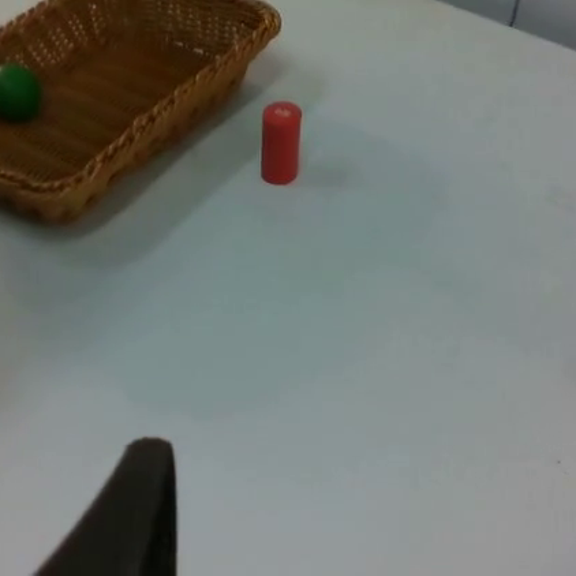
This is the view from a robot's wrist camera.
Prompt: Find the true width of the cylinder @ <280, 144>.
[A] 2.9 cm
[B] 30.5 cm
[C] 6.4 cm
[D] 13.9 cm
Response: A

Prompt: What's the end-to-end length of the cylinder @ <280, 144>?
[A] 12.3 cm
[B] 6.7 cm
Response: B

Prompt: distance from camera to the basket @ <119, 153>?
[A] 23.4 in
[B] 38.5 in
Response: A

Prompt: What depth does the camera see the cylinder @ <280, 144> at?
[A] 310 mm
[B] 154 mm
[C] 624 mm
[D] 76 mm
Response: C

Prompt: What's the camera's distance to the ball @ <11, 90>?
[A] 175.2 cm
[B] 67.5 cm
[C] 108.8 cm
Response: B

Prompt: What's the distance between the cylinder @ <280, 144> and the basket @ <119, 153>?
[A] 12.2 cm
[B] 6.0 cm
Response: A

